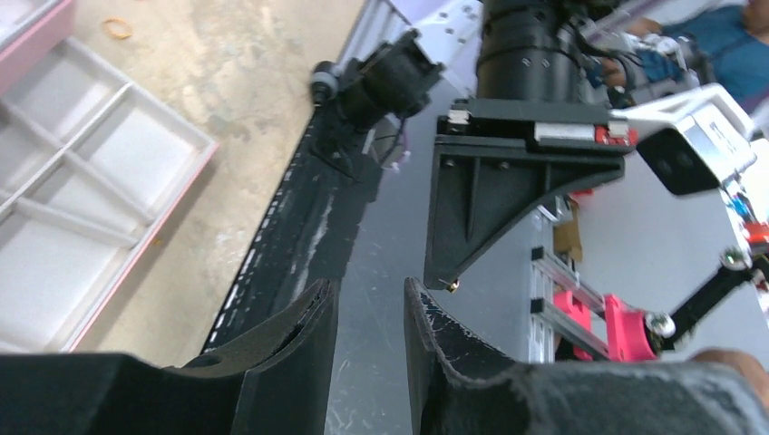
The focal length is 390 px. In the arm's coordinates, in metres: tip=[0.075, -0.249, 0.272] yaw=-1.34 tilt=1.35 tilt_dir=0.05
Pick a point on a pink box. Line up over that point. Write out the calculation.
Pink box: pixel (52, 29)
Going straight down, the gripper lands at: (179, 353)
Gap right in the picture ≈ -0.152 m
Gap up in the picture ≈ 0.206 m
Picture right, in the arm's axes = (cos(yaw), sin(yaw)) = (cos(-1.34), sin(-1.34)) = (0.229, -0.973)
Picture up, in the arm's axes = (-sin(yaw), cos(yaw)) = (0.973, 0.229)
Move = gap right · picture right + gap up · picture up = -0.152 · (0.229, -0.973) + 0.206 · (0.973, 0.229) = (0.166, 0.195) m
Target = tip + move = (0.075, -0.249) + (0.166, 0.195) = (0.241, -0.054) m
Length of the move = √(0.166² + 0.195²) = 0.256 m
Lined up before the move (within 0.02 m)? 0.256 ≥ 0.02, so no
